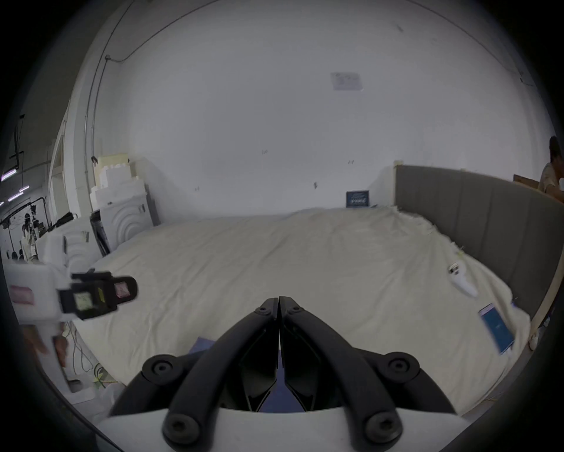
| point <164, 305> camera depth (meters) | 0.376 |
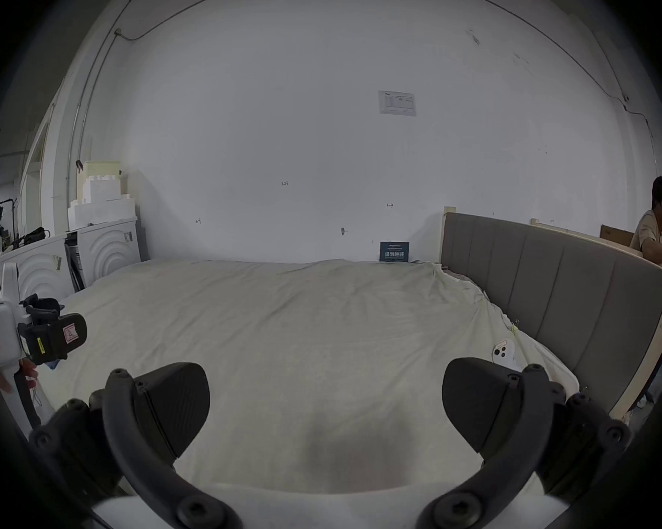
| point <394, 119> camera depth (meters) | 1.003 |
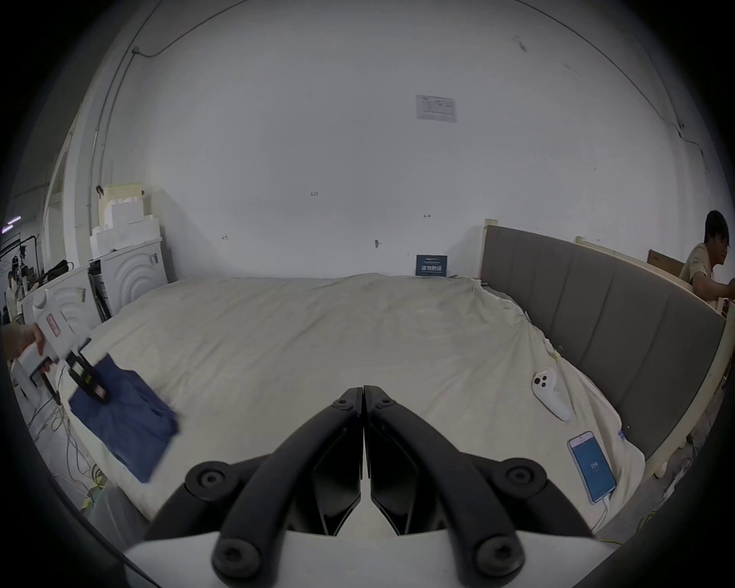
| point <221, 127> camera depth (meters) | 0.917 |
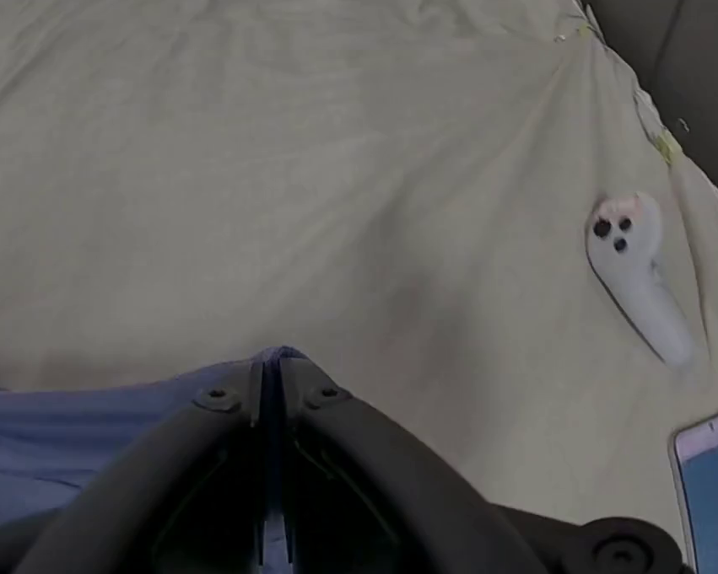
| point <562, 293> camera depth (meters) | 0.330 |
